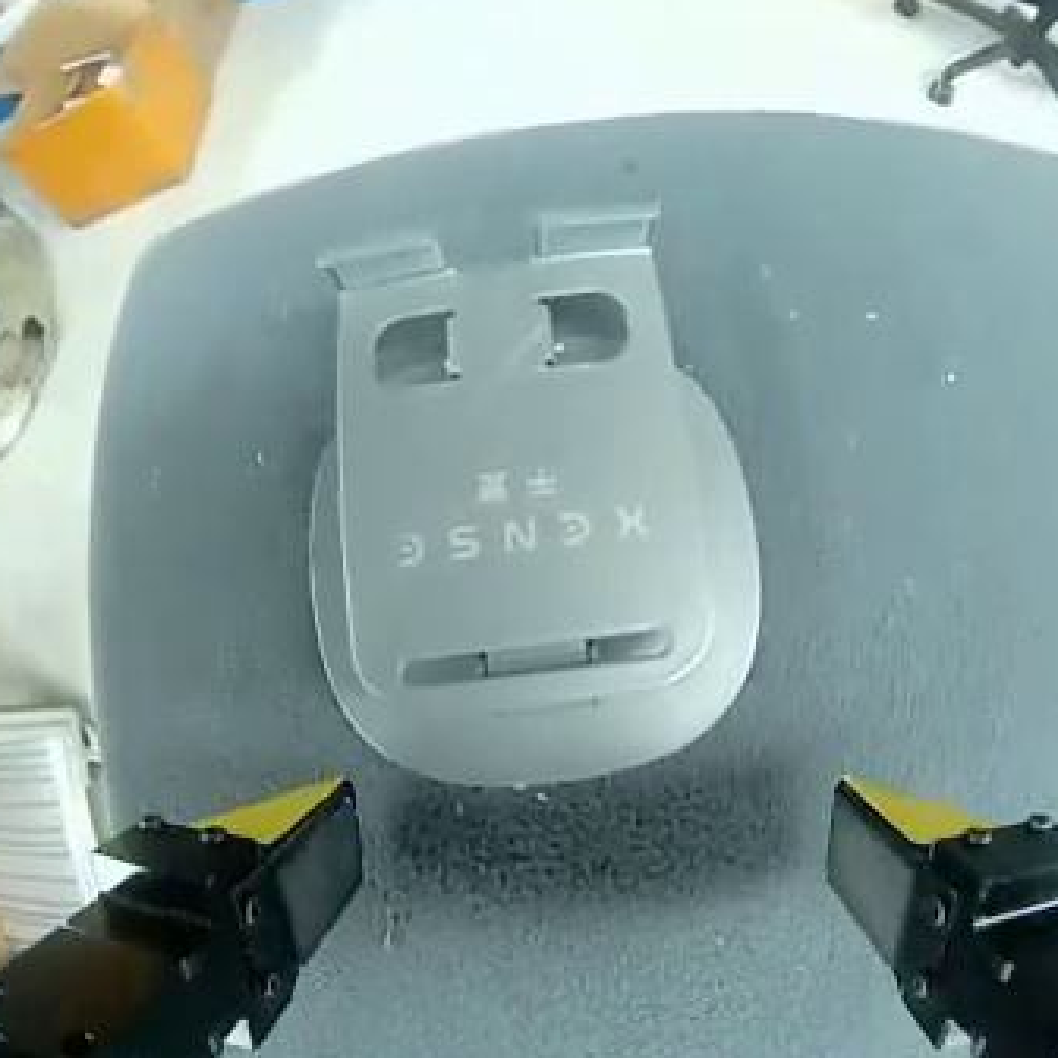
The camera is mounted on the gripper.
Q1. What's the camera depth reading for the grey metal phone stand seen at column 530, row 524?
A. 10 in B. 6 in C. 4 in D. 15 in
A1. C

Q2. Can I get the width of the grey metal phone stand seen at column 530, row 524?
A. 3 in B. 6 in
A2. A

